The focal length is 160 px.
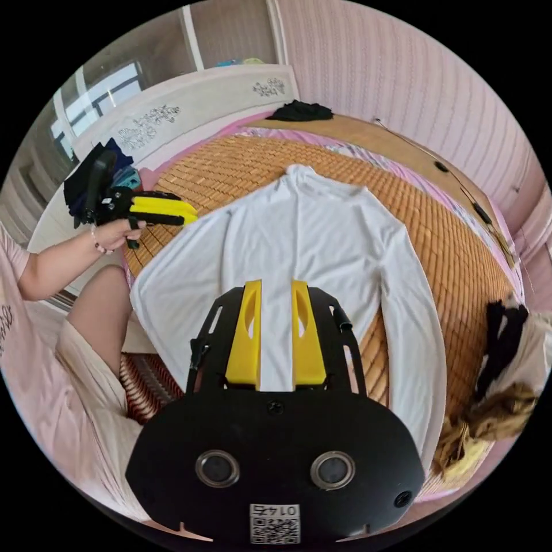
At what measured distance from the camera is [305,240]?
0.347m

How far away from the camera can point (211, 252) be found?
14.04 inches

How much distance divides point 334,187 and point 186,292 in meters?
0.492

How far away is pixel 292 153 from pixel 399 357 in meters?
0.752

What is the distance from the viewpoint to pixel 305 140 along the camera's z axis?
61.8 centimetres

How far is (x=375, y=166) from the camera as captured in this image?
49.0 centimetres

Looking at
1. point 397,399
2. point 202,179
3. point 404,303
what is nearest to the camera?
point 397,399

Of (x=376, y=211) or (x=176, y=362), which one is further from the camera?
(x=376, y=211)

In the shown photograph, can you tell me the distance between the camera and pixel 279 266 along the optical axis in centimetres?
32.3

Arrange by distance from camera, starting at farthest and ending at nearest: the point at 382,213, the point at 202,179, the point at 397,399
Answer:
the point at 202,179 > the point at 382,213 > the point at 397,399

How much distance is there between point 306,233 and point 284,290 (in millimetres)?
146

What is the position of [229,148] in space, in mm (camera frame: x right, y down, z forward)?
(-241, -676, 639)

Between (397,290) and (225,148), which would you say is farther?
(225,148)

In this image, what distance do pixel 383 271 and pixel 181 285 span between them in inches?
17.10

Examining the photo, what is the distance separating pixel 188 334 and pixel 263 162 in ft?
2.041

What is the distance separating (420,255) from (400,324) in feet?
0.683

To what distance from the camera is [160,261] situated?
355 mm

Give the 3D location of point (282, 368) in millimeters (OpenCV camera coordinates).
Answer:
(10, 145, 248)

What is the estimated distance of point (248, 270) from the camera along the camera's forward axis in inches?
12.83

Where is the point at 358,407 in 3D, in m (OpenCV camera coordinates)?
(0.029, 0.044, 0.042)

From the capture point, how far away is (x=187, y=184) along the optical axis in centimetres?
52.0

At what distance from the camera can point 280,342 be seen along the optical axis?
10.49 inches

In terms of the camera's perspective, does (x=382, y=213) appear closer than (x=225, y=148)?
Yes
